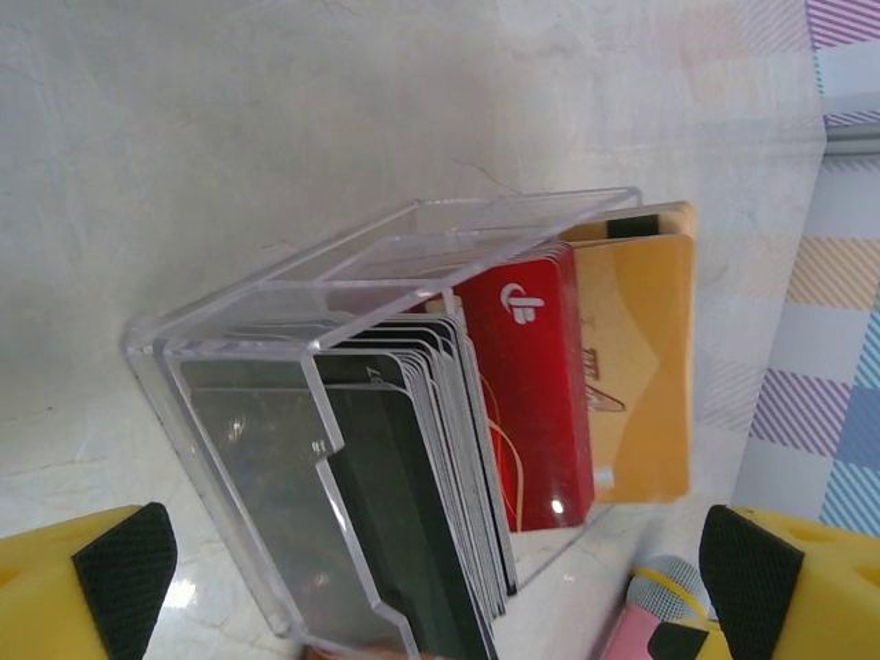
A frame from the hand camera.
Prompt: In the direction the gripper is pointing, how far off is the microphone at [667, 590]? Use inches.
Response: 7 inches or so.

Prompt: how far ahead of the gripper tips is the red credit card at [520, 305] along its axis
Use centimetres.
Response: Still 5 centimetres.

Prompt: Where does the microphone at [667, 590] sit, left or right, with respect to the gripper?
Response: Easy: right.

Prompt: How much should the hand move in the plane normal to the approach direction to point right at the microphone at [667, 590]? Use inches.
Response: It's 6 inches right and 9 inches down in the gripper's frame.

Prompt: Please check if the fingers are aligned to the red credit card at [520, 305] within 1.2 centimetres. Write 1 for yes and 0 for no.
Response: 0

